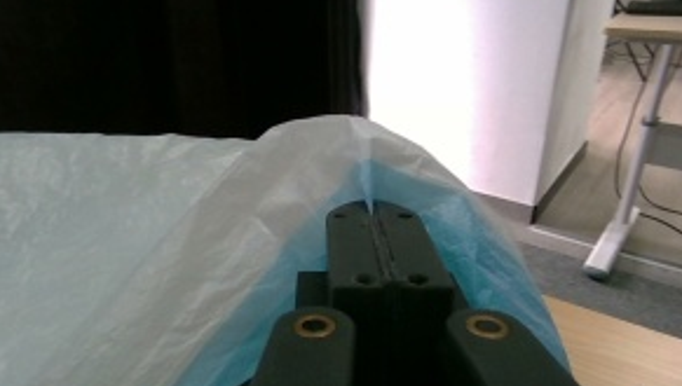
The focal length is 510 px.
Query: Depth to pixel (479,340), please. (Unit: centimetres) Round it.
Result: 7
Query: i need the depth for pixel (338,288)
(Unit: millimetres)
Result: 76
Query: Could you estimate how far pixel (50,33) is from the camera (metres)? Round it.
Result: 1.24
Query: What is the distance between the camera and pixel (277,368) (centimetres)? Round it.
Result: 6
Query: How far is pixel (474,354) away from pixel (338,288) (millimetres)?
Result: 22
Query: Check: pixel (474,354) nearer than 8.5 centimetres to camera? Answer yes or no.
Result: yes
